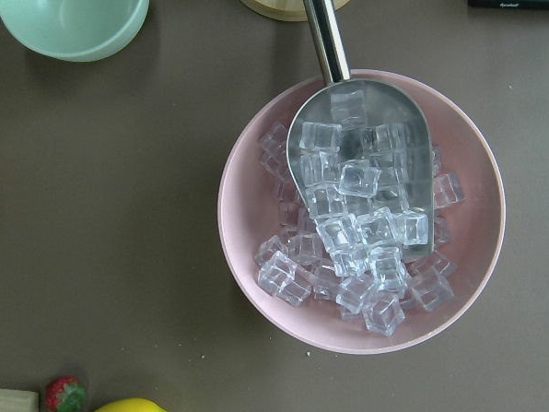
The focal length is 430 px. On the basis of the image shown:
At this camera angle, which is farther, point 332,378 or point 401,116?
point 332,378

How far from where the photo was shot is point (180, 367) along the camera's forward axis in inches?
15.74

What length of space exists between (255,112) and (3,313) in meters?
0.313

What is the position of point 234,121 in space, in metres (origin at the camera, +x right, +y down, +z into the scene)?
(-0.038, -0.081, 0.404)

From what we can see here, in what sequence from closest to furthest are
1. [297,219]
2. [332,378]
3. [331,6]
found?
[331,6] → [297,219] → [332,378]

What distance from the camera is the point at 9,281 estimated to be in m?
0.411

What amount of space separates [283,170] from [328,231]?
7.1 cm

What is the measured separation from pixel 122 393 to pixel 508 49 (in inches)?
18.92

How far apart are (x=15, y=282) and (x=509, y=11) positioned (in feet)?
1.750

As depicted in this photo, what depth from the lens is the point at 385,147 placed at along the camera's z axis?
30.6 centimetres

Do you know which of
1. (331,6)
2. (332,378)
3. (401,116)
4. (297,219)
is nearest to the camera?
(331,6)

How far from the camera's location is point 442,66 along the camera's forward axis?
0.394 meters

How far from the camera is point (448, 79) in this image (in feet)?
1.292

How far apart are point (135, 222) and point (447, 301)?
0.920 ft

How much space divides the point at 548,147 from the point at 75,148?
44.3 cm

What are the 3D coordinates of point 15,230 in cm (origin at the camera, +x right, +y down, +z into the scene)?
(-25.3, 2.4, 41.3)

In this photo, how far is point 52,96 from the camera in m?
0.415

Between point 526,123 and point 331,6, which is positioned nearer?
point 331,6

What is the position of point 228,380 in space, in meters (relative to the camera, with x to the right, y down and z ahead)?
(-0.043, 0.162, 0.397)

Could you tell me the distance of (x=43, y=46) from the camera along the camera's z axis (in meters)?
0.372

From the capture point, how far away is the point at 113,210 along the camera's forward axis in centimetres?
40.8

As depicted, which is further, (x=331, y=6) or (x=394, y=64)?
(x=394, y=64)

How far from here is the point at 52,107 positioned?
1.360ft
